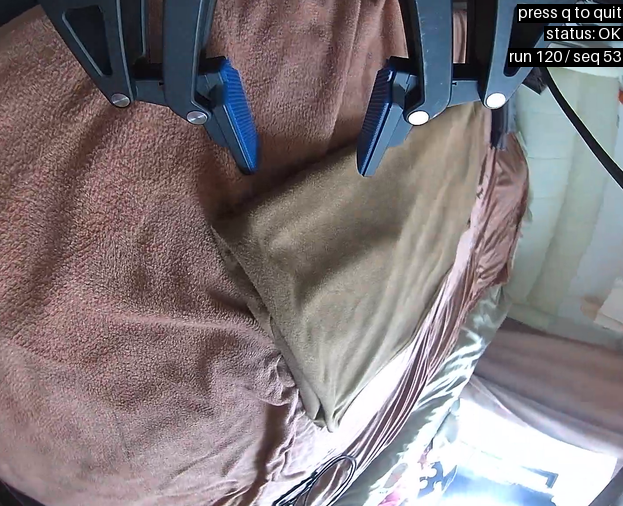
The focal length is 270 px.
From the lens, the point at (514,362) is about 130.8 centimetres away.
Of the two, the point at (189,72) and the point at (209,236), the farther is the point at (209,236).
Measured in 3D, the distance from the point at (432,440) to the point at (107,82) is 188.4 centimetres.
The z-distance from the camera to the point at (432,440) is 128.5 centimetres.
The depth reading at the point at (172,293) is 12.4 centimetres.
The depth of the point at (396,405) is 62.3 centimetres.
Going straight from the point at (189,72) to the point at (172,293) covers 10.2 centimetres.
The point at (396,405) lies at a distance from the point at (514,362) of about 129.1 centimetres.
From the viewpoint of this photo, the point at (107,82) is 5.4 centimetres away.
